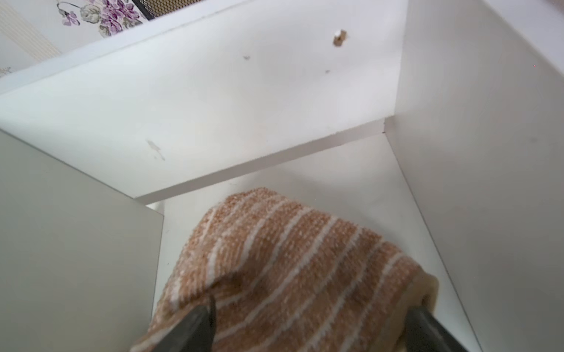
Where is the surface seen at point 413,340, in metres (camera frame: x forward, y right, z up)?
(0.086, 0.048, -0.056)

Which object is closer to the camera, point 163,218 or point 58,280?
point 58,280

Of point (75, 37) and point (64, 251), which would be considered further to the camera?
point (75, 37)

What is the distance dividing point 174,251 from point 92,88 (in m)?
0.111

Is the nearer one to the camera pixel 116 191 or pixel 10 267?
pixel 10 267

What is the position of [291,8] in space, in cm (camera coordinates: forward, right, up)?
(10.2, 0.4, 6.4)

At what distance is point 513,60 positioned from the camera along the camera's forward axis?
5.6 centimetres

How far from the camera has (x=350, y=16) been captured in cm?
10.7

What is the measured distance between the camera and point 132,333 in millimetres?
155

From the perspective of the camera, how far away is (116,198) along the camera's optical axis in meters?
0.169

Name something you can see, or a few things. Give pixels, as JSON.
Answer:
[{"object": "cloth", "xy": [292, 275]}]

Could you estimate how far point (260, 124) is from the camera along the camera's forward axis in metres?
0.147

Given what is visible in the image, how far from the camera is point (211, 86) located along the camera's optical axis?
4.86 inches

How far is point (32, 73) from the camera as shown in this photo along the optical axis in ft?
0.366

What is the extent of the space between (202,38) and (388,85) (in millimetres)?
98

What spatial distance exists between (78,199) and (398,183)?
0.625 ft

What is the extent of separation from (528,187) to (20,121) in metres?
0.195

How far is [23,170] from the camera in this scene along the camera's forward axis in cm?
12.7
